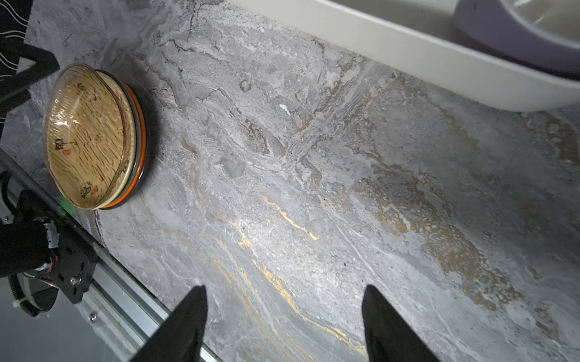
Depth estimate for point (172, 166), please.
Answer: 0.277 meters
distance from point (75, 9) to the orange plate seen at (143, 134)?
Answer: 0.266 meters
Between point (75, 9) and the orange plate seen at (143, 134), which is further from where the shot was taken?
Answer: point (75, 9)
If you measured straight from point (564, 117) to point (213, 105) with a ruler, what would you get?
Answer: 0.276 meters
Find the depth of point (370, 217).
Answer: 0.200 meters
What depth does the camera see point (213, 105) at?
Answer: 0.253 meters
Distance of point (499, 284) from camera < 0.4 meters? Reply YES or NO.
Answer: YES
